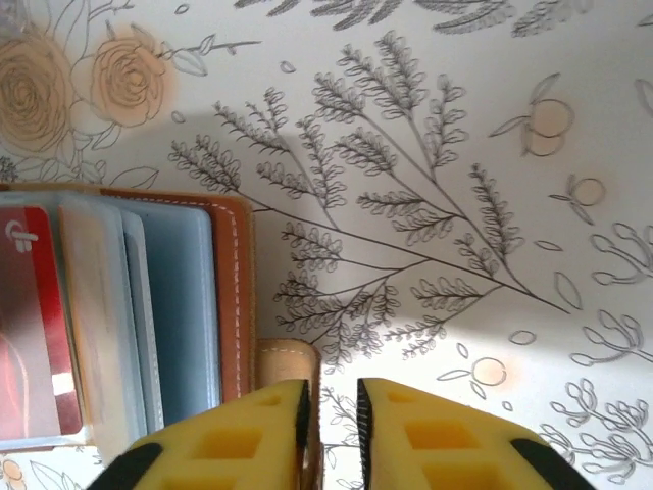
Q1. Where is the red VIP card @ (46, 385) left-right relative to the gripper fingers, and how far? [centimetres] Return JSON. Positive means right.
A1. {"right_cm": -9.4}

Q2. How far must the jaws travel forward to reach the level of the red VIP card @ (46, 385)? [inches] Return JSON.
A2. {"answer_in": 1.2}

